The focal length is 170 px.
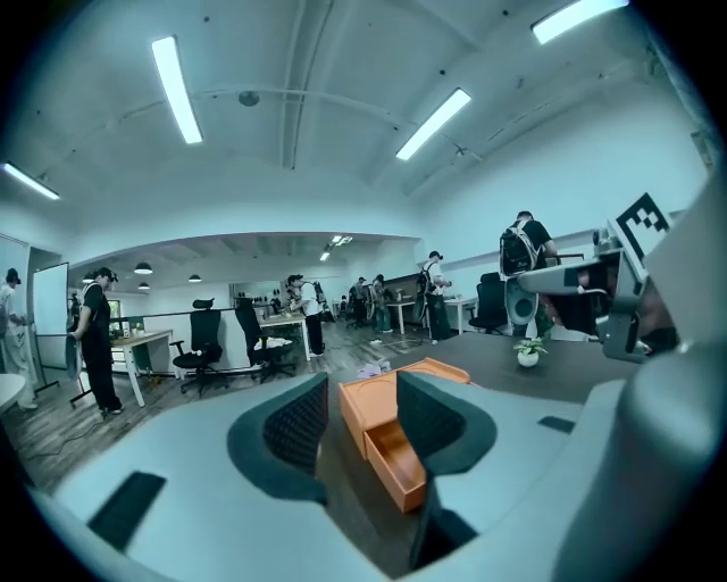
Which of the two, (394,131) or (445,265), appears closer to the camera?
(394,131)

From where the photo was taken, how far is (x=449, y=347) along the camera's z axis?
70.5cm

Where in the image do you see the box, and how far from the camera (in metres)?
[390, 409], 0.259 metres

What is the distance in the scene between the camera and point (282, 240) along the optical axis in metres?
4.535

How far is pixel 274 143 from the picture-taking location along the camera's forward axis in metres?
2.039

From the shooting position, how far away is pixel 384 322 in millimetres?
4374

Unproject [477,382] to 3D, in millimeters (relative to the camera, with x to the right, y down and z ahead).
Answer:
(321, 260, 394)

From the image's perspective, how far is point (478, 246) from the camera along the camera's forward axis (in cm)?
259.5

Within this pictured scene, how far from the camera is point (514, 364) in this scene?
420 mm

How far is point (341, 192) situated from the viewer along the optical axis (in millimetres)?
2906

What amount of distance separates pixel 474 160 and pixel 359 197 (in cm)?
220.4

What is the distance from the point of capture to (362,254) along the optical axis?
566.6 cm

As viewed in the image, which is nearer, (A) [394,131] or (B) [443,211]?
(A) [394,131]

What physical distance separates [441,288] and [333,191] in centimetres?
259.4

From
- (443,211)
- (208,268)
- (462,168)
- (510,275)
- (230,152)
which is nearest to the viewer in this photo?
(510,275)

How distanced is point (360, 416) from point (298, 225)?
288.0 cm

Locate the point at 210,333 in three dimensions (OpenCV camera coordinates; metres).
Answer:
(-1.999, 0.574, 1.780)

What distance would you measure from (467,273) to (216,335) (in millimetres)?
4163
